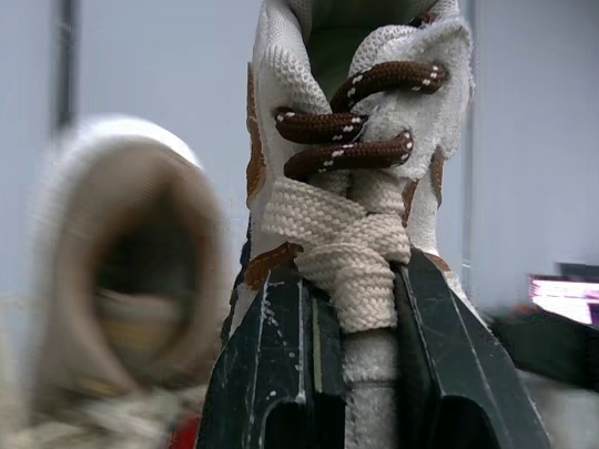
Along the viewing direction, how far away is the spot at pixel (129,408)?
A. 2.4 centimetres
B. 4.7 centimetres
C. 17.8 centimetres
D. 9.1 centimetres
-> C
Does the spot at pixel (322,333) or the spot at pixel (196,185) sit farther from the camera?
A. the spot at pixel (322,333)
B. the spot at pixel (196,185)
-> B
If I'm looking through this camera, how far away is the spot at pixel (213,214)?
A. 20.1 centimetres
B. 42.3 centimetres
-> A
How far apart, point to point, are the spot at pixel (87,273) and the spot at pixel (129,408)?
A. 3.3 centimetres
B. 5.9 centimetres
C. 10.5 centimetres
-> B
